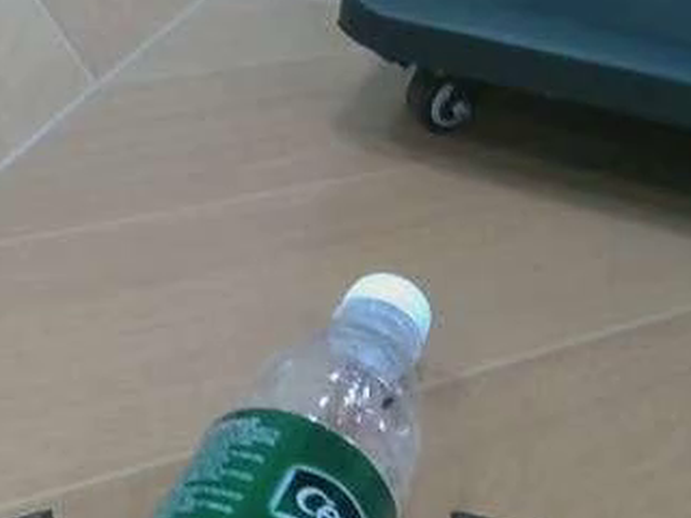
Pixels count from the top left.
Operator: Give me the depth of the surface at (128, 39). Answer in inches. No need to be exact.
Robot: The surface at (128, 39) appears at a camera distance of 21 inches.
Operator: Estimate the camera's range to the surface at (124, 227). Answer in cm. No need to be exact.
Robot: Looking through the camera, the surface at (124, 227) is about 38 centimeters away.
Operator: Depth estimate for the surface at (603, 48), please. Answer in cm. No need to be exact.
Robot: Seen from the camera, the surface at (603, 48) lies at a depth of 40 centimeters.
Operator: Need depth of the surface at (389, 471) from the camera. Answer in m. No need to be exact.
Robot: The surface at (389, 471) sits 0.23 meters from the camera.
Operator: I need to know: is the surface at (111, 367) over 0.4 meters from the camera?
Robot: no
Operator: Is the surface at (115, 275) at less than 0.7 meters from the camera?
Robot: yes
